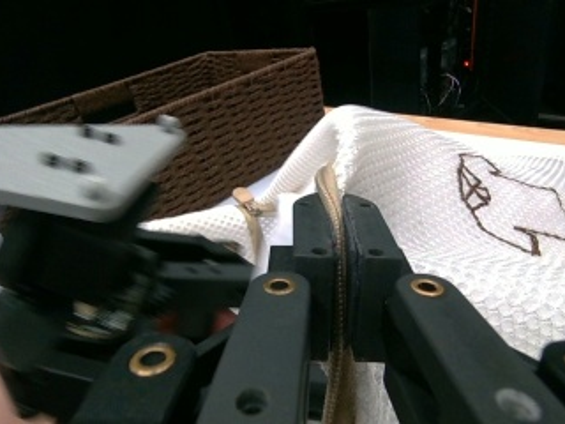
Looking at this photo, what's the depth of the basket @ (216, 98)? Answer in millimeters.
Around 395 millimetres
Compute the depth of the spot at pixel (422, 189) in camera coordinates. Answer in millimeters.
Around 189 millimetres
camera to the spot at pixel (396, 23) distance pls
Answer in millimeters.
Around 1377 millimetres
How much distance separates the camera from the spot at pixel (564, 219)? Answer in millimeters.
Around 215 millimetres
Pick the nearer of the spot at pixel (454, 133) and the spot at pixel (399, 398).
The spot at pixel (399, 398)
The spot at pixel (415, 371) or the spot at pixel (110, 76), which one's closer?
The spot at pixel (415, 371)
